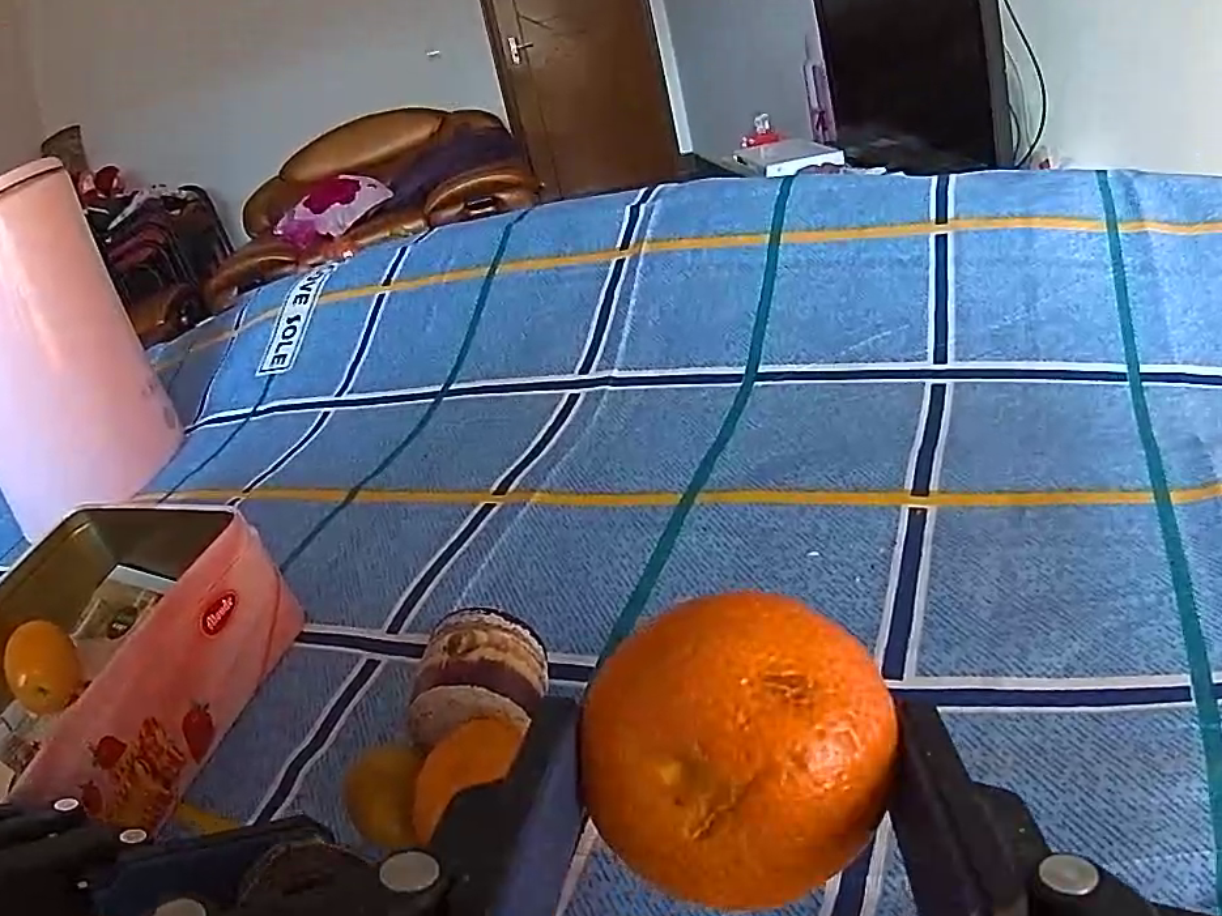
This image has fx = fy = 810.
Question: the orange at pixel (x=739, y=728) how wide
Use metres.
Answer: 0.043 meters

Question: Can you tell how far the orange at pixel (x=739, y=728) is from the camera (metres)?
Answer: 0.099 meters

